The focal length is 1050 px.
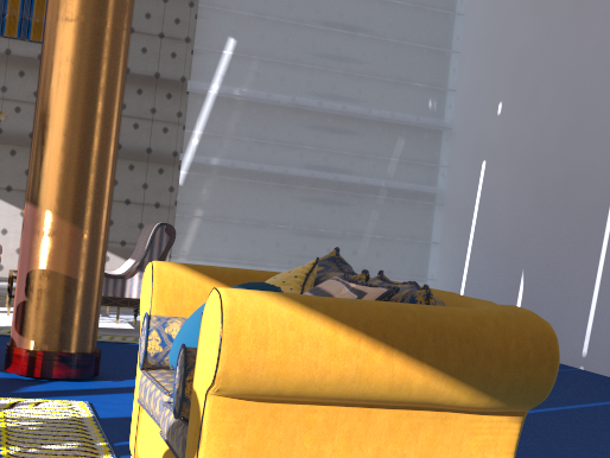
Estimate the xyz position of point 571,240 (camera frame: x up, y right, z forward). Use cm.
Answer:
(-11, 270, 1049)

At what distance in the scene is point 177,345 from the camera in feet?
11.8

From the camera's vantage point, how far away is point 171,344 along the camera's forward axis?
3.97 meters

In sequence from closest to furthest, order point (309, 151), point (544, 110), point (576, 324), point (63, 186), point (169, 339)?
point (169, 339)
point (63, 186)
point (576, 324)
point (544, 110)
point (309, 151)

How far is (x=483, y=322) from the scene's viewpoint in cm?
293

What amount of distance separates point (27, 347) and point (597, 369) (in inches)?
221

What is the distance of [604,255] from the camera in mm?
9862

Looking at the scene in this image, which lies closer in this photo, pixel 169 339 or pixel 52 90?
pixel 169 339

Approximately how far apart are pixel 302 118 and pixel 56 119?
6.97m

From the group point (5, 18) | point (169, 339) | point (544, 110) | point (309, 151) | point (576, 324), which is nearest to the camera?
point (169, 339)

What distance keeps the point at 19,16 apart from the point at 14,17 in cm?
9

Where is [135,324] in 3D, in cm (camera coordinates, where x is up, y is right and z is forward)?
(-90, -157, 1007)

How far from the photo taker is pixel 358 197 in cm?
1334

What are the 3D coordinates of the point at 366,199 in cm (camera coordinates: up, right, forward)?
(37, 78, 1336)

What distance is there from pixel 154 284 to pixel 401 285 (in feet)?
3.96

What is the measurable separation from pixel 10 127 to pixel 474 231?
552cm

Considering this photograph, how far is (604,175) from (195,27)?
216 inches

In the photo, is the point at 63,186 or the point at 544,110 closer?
the point at 63,186

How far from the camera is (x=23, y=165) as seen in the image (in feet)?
40.6

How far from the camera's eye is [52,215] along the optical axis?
6306 mm

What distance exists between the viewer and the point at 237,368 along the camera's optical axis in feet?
8.88

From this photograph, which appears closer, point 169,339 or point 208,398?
point 208,398

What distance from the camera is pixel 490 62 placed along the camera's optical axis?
12.8 metres
